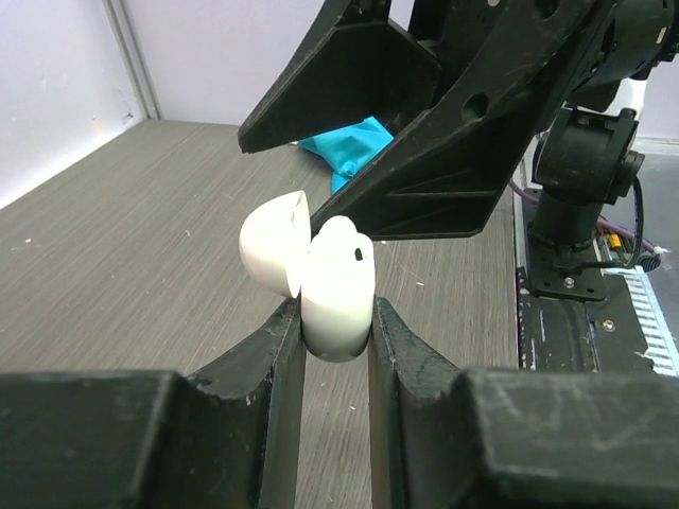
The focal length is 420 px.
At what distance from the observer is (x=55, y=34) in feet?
2.20

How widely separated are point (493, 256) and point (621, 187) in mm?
138

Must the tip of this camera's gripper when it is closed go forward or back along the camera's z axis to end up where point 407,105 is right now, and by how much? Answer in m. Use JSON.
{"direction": "forward", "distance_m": 0.052}

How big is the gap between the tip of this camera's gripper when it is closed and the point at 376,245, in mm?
345

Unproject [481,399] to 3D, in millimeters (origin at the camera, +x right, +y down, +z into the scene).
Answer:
(12, 13, 36)

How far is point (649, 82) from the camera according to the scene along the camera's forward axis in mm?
608

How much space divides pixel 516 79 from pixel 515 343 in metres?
0.30

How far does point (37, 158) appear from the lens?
668 mm

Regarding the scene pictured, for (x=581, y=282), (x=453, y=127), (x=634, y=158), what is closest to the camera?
(x=453, y=127)

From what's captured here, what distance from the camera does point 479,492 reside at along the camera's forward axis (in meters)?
0.04

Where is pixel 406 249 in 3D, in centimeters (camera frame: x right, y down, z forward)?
(7.8, -0.7, 48.3)

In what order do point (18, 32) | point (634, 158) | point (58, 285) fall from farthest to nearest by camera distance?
point (18, 32) > point (58, 285) > point (634, 158)

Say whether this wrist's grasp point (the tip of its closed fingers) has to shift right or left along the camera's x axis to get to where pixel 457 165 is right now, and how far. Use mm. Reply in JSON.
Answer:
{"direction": "right", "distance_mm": 49}

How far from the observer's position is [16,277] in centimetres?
47.7

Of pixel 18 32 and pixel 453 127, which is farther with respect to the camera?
pixel 18 32

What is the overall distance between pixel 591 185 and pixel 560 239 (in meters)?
0.08

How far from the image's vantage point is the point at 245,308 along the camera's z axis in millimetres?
423

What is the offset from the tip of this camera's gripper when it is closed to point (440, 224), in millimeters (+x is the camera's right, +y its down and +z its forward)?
(46, -31, 31)

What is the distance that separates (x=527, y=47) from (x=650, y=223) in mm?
495

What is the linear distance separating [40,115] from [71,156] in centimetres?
7.5

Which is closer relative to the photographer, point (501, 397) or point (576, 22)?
point (501, 397)

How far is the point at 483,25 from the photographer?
0.497ft

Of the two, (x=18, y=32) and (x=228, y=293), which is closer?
(x=228, y=293)

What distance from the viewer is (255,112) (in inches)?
7.52

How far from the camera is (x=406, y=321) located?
39.9 centimetres

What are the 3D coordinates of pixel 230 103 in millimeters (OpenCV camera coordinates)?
(-215, -302, 820)

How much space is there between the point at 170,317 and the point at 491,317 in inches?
12.46
